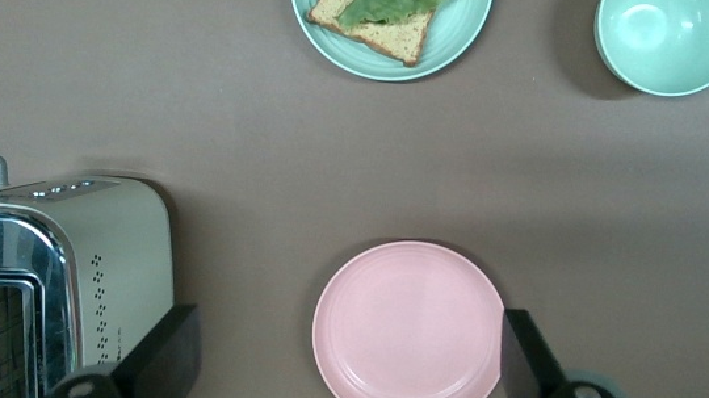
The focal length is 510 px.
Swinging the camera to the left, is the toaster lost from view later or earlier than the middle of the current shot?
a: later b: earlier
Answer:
a
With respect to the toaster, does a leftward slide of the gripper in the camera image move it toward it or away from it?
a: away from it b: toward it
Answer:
b
